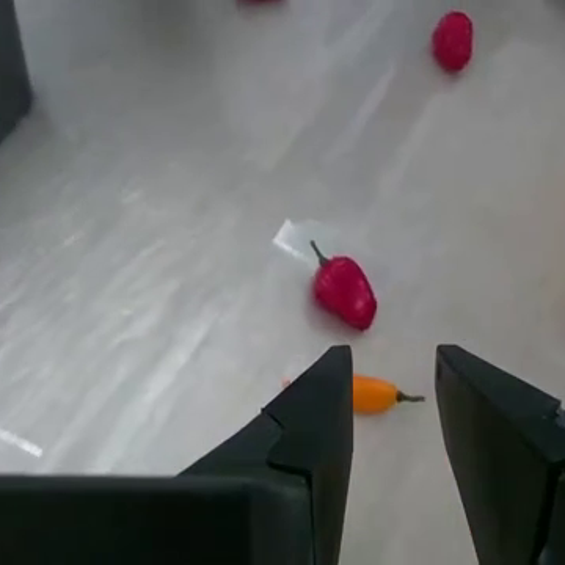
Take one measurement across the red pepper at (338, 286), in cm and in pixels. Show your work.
Real size ~ 2.7 cm
Opposite edges: (325, 307), (354, 263)
Apparent size = sqrt((354 - 325)**2 + (307 - 263)**2) = 53 px
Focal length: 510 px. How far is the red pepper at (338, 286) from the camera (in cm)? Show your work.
Depth = focal length * real size / apparent size = 510 * 2.7 / 53 = 26.0 cm
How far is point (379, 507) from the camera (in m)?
0.234
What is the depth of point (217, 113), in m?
0.301
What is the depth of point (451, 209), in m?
0.315
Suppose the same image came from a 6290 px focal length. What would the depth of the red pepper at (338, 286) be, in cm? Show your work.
Depth = focal length * real size / apparent size = 6290 * 2.7 / 53 = 320.4 cm
